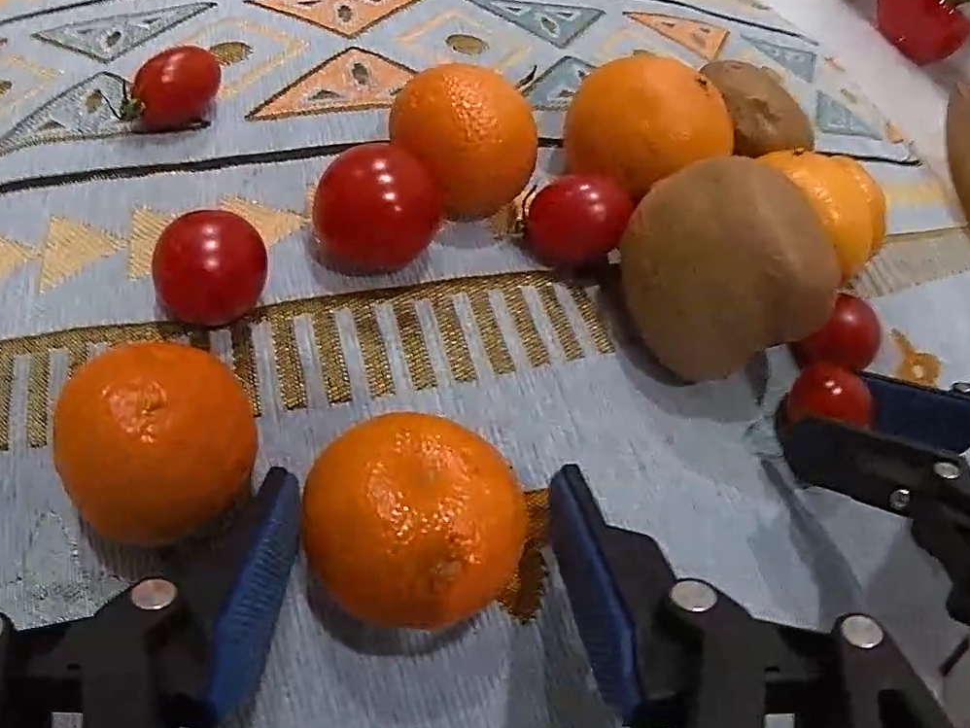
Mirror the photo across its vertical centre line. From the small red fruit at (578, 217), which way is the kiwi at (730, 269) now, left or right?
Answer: Left
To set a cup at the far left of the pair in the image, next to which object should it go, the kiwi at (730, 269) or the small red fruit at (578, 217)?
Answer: The small red fruit
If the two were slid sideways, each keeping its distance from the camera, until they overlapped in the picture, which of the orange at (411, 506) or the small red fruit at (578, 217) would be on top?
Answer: The orange
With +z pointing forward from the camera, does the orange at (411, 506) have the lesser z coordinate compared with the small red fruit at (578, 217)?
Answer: Yes
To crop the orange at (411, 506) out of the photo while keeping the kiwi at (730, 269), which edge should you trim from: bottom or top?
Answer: Bottom
